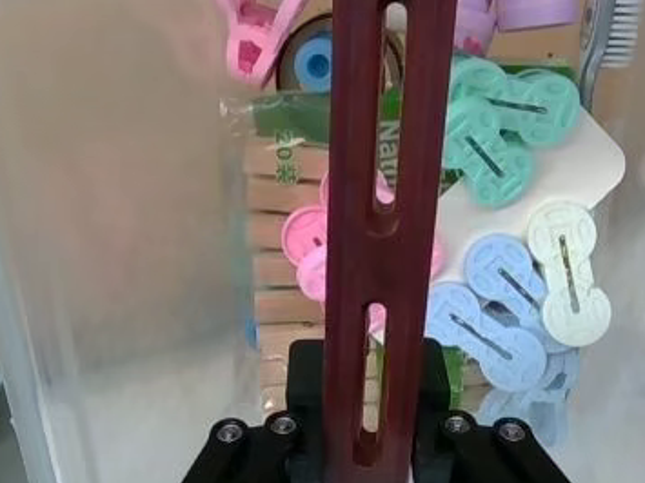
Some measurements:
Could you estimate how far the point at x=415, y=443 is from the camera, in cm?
Around 15.5 cm.
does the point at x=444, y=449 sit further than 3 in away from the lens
Yes.
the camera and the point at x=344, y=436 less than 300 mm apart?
Yes.
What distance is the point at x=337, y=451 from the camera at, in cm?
Close to 15.3 cm.
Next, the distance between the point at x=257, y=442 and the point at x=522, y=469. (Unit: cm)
About 5.6 cm, straight-line.
